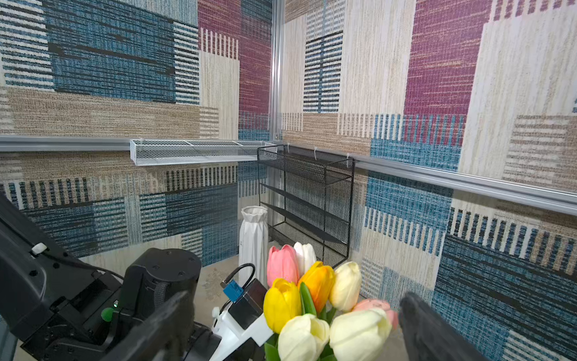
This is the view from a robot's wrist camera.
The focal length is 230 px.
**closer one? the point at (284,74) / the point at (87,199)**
the point at (87,199)

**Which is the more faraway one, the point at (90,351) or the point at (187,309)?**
the point at (90,351)

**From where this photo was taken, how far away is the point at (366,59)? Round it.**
61 centimetres

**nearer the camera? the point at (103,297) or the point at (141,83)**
the point at (103,297)

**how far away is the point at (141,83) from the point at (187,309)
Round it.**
72 centimetres

